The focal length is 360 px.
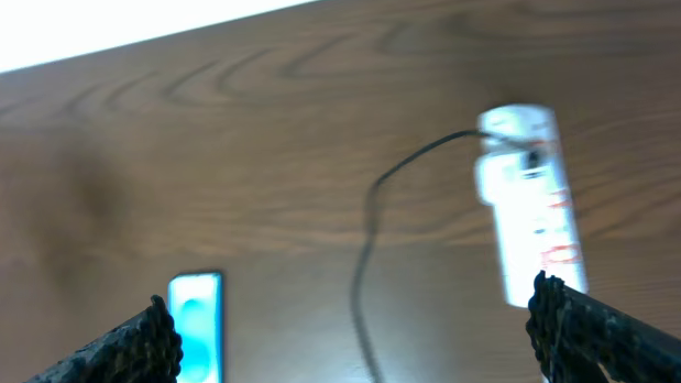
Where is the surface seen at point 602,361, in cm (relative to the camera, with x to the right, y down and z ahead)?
(5.1, 3.3, 6.9)

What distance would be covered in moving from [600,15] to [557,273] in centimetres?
30.1

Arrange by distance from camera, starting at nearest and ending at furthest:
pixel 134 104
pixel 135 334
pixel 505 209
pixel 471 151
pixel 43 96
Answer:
pixel 135 334 → pixel 505 209 → pixel 471 151 → pixel 134 104 → pixel 43 96

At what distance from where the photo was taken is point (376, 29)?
1.555 ft

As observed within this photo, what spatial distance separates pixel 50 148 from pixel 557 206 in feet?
2.43

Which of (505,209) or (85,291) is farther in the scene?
(85,291)

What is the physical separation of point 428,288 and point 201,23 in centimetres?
50.6

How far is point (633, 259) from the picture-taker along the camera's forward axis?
35.1cm

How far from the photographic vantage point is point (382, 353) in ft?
1.29

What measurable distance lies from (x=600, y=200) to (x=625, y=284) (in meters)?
0.09

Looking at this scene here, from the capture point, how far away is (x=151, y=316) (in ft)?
0.28

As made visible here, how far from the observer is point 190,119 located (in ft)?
1.71

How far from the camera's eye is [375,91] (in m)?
0.46

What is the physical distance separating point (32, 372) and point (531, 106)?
755 millimetres

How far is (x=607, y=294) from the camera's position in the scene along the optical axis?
0.35 metres

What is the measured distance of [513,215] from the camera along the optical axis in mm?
361

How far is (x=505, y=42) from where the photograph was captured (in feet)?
1.40

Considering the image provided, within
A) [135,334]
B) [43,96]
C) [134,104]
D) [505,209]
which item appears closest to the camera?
[135,334]

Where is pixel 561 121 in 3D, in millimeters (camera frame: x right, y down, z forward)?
(245, -78, 393)

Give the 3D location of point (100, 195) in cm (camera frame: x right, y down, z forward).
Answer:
(-36.4, 0.6, 53.7)

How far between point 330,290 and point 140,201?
312 millimetres

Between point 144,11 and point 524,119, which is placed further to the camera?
point 144,11
